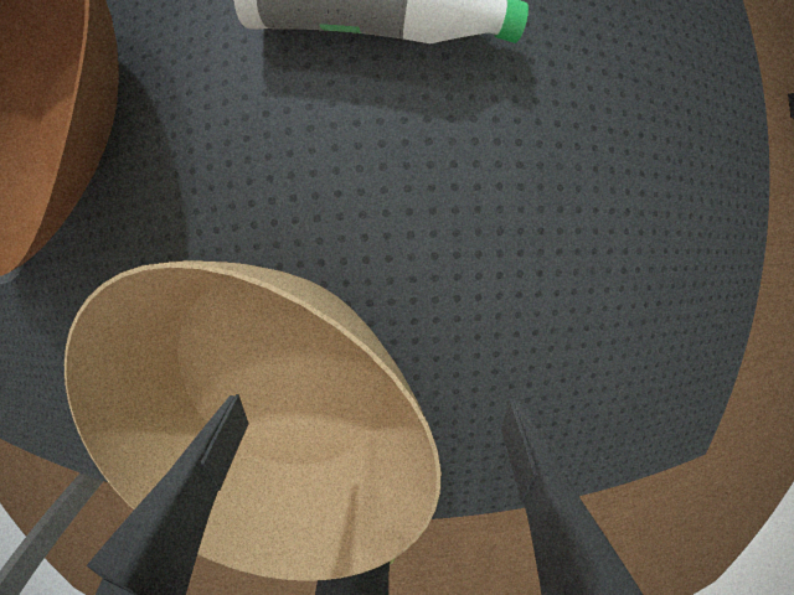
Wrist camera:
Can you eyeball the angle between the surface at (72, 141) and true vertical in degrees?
7
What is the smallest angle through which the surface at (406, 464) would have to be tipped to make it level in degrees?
75
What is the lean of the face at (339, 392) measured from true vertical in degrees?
90
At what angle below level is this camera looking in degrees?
73
